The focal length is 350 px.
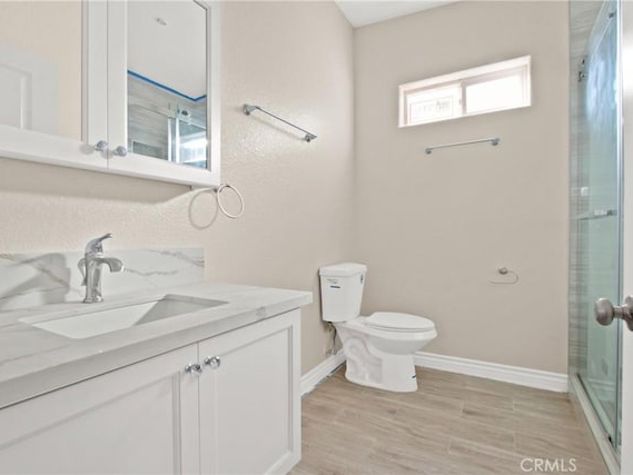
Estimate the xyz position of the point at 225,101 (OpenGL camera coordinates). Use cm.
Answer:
(-43, 65, -167)

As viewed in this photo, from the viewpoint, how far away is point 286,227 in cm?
212

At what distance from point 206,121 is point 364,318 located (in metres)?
1.65

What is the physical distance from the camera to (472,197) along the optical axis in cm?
253

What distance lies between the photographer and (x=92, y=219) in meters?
1.18

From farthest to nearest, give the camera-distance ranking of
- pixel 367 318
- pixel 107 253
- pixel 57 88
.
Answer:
pixel 367 318
pixel 107 253
pixel 57 88

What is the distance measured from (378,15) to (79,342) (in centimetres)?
301

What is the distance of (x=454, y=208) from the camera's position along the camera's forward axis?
8.49 ft

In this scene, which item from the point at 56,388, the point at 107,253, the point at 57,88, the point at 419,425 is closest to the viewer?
the point at 56,388

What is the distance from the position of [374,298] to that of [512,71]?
6.44 ft

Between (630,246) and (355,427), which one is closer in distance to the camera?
(630,246)

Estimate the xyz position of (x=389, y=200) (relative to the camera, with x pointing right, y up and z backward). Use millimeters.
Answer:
(589, 295, -2821)

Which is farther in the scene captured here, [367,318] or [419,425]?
[367,318]

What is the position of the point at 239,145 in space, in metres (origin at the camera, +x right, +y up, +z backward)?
(-0.38, 0.46, -1.75)

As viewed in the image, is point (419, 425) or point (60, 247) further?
point (419, 425)

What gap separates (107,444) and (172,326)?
261 mm

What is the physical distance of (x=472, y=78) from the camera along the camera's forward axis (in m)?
2.64

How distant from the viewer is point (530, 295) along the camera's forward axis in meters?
2.36

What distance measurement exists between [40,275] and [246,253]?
0.90 m

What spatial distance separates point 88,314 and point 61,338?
1.14ft

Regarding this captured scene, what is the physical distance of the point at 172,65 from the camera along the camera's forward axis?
1371 millimetres

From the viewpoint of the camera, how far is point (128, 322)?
3.83 ft

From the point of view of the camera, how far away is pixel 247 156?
1.80 m
